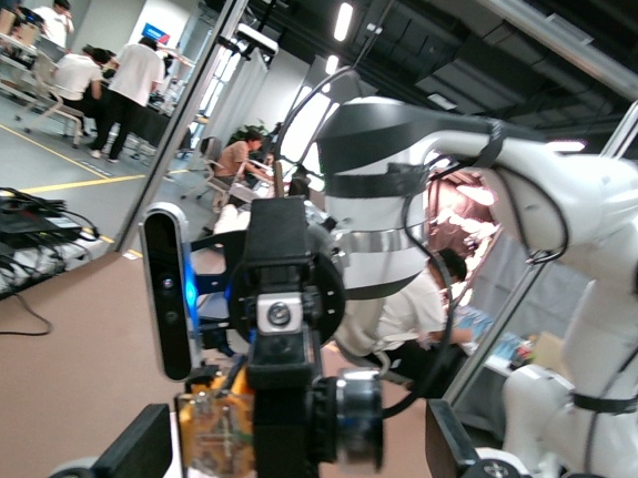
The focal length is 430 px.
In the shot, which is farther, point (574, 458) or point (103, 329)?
point (103, 329)

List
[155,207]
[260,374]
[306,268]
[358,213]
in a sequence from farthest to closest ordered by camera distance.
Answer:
[358,213], [155,207], [306,268], [260,374]

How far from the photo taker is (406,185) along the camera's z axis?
409 mm

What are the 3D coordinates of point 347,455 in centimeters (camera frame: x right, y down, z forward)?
(1.3, 9.6, 18.8)

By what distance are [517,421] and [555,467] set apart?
97mm

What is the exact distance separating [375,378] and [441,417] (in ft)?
0.257

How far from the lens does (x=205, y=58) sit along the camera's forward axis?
47.70 inches

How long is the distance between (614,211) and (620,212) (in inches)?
0.49

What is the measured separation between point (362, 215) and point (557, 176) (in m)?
0.253

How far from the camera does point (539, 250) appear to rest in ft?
1.752

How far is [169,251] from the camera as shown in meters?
0.255

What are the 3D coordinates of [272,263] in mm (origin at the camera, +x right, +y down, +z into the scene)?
(-24, 12, 219)

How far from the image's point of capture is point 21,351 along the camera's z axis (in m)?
0.759

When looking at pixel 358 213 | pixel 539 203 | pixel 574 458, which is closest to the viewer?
pixel 358 213

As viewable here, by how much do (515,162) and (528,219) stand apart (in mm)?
73

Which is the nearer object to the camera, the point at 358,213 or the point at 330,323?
the point at 330,323

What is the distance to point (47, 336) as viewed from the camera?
2.706 ft

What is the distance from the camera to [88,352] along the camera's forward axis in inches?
33.19

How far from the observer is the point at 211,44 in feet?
3.932

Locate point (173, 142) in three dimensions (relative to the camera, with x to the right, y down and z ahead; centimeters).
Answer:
(-42.3, -28.1, 126.4)

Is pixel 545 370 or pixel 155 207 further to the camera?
pixel 545 370

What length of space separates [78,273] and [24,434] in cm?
56.8

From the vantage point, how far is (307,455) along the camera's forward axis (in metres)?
0.181
